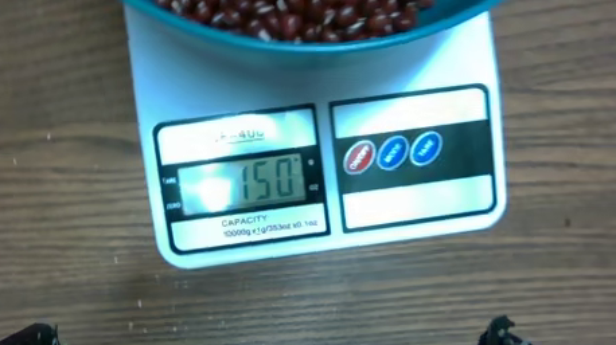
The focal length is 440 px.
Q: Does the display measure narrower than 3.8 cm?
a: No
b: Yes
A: b: Yes
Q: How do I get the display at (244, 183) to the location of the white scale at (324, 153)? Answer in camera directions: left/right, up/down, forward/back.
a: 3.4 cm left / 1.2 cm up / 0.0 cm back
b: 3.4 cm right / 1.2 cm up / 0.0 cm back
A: b: 3.4 cm right / 1.2 cm up / 0.0 cm back
